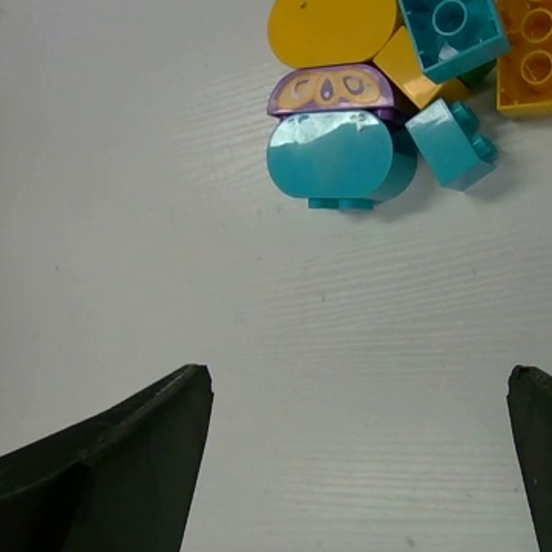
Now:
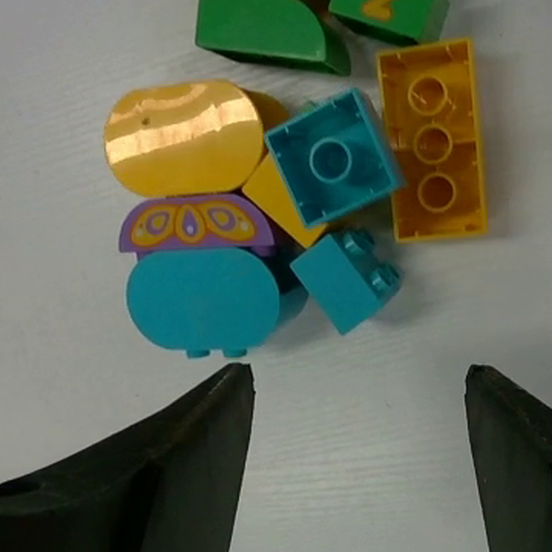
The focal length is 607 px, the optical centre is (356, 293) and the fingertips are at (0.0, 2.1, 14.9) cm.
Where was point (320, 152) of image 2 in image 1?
[442, 13]
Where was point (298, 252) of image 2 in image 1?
[413, 112]
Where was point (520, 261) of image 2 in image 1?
out of view
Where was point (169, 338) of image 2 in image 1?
[296, 187]
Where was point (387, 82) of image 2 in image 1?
out of view
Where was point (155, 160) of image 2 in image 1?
[306, 36]
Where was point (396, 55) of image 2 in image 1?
out of view
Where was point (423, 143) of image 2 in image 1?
[529, 24]
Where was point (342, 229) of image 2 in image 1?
[453, 100]
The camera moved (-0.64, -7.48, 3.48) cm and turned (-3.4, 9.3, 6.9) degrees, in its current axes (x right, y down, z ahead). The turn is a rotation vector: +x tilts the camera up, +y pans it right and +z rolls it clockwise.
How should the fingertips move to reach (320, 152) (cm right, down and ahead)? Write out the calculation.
In image 1: (442, 13)
Lens distortion: small
Without the rotation = (442, 13) rotated by (3.4, -9.3, -6.9) degrees = (307, -33)
Parallax in y = -33 - 152 = -185 px
Pixels from centre = -33 - 293 = -326 px
Depth = (focal length × move down - pixels from centre × move ahead) / parallax = (607 × (-7.48) - (-326) × 3.48) / (-185) = (-4540.36 - (-1134.48)) / (-185) = -3405.88 / (-185) = 18.4 cm
Right of the camera = (x - centre x) × depth / focal length = (320 - 356) × 18.4 / 607 = -1.1 cm
Down from the camera = (y - centre y) × depth / focal length = (152 - 293) × 18.4 / 607 = -4.3 cm
Offset = (right, down, depth) - fingertips = (-1.1, -4.3, 18.4) - (0.0, 2.1, 14.9) = (-1.1, -6.4, 3.5) cm
Between the fingers? no
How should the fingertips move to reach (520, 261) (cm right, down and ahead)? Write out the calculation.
In image 1: out of view, so can't triangulate
Depth ≈ 22.1 cm
Right of the camera = (x - centre x) × depth / focal length = (520 - 356) × 22.1 / 607 = 6.0 cm
Down from the camera = (y - centre y) × depth / focal length = (261 - 293) × 22.1 / 607 = -1.2 cm
Offset = (right, down, depth) - fingertips = (6.0, -1.2, 22.1) - (0.0, 2.1, 14.9) = (6.0, -3.3, 7.2) cm
Between the fingers? no
